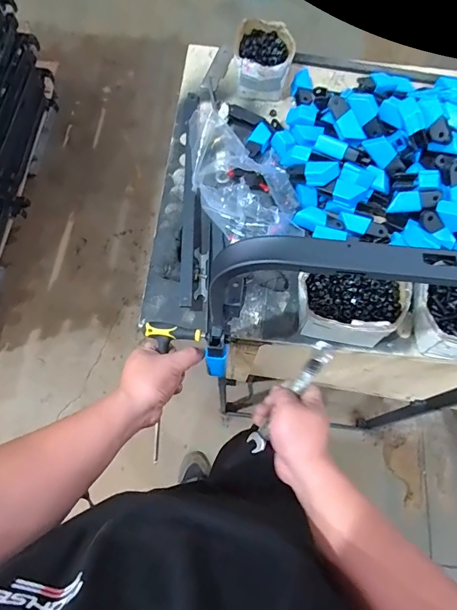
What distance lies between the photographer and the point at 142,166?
69.36 inches

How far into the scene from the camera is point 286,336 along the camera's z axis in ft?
2.172

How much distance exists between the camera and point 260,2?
223.9 cm

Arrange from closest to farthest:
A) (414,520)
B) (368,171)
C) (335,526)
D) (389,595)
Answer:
(389,595), (335,526), (368,171), (414,520)

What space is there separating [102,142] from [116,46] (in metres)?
0.520

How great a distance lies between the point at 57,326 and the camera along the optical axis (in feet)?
4.808

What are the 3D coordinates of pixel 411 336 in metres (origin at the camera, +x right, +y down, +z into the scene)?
(0.310, 0.052, 0.656)

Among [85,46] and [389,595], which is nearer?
[389,595]

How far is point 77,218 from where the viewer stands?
160.9 centimetres

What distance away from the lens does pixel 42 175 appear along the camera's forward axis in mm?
1674

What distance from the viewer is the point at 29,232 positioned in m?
1.593

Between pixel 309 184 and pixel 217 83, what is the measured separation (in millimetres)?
322

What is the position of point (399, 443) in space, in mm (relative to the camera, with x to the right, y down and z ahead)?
(594, 481, 1347)

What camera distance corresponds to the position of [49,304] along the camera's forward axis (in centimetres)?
147.2

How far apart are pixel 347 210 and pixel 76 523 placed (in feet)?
2.010

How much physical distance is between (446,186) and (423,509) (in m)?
1.116

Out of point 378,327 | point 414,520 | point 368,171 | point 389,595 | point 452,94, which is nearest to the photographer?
point 389,595

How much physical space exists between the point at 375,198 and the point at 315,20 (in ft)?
6.938

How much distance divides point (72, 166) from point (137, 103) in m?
0.408

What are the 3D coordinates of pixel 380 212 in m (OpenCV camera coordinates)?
(0.282, -0.170, 0.719)

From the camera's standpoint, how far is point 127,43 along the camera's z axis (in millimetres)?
1883

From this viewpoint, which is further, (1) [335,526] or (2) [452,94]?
(2) [452,94]

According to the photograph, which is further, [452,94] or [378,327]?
[452,94]
